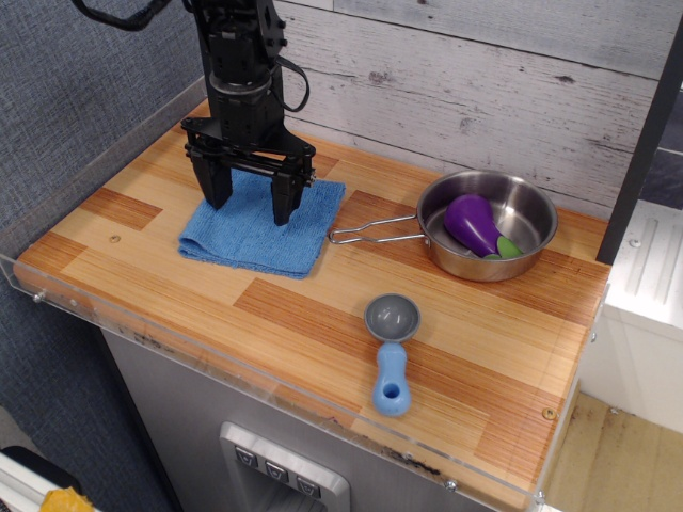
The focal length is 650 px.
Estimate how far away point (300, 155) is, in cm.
44.0
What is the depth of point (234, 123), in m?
0.437
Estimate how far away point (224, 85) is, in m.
0.413
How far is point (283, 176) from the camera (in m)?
0.447
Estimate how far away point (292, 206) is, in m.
0.492
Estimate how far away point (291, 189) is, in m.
0.455
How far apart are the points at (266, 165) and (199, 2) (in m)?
0.117
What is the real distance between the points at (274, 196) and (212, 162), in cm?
5.5
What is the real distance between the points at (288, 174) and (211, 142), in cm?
7.0
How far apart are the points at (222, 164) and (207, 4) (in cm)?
12.4
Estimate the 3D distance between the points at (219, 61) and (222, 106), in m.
0.033
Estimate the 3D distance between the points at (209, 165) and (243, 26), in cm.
11.2
